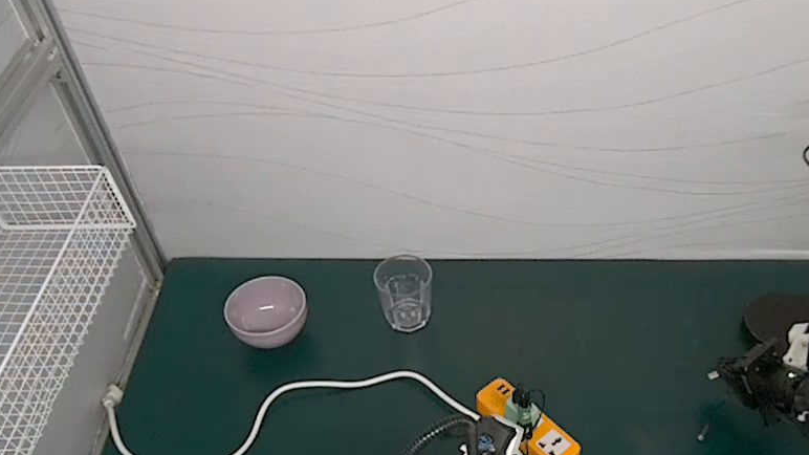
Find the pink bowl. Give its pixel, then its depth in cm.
(265, 311), 113.0 cm
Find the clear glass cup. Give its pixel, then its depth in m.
(403, 282), 1.159 m
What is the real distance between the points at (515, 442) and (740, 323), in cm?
60.3
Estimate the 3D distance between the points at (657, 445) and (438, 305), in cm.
38.2
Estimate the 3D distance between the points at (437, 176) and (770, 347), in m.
0.533
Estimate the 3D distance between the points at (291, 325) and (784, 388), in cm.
65.7
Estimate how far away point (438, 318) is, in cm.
116.8
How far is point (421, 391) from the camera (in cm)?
108.4
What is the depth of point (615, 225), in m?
1.229
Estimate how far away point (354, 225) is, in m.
1.212
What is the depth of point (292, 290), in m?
1.119
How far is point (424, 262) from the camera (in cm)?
112.8
